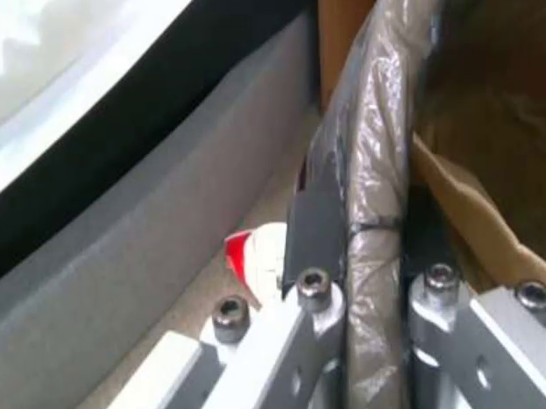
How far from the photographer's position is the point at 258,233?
69.1 centimetres

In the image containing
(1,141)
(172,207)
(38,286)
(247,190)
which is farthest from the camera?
(247,190)

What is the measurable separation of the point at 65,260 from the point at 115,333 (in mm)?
129

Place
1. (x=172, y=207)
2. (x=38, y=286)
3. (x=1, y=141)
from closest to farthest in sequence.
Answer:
(x=1, y=141), (x=38, y=286), (x=172, y=207)

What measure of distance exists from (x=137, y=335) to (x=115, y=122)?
0.26 meters

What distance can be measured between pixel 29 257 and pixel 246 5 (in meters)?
0.38

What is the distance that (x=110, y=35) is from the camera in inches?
17.46

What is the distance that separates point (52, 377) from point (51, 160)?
0.23m

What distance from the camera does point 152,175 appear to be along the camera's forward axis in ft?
2.01

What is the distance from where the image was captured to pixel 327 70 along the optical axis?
839mm

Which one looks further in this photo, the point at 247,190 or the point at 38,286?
the point at 247,190

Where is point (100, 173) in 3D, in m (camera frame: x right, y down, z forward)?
(-0.218, -0.031, 0.568)

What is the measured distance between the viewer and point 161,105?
60.0 centimetres

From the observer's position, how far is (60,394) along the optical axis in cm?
61.6

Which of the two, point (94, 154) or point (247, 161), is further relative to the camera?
point (247, 161)

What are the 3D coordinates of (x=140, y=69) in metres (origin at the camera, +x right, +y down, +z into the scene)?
(-0.165, -0.128, 0.549)

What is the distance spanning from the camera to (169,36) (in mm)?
563

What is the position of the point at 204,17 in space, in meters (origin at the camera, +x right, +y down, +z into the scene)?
(-0.094, -0.195, 0.595)

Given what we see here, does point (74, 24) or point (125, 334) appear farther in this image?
point (125, 334)

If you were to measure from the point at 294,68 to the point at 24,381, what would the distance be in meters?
0.53

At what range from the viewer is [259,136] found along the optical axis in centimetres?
75.5

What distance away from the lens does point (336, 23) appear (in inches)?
30.74

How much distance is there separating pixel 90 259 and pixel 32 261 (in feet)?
0.21
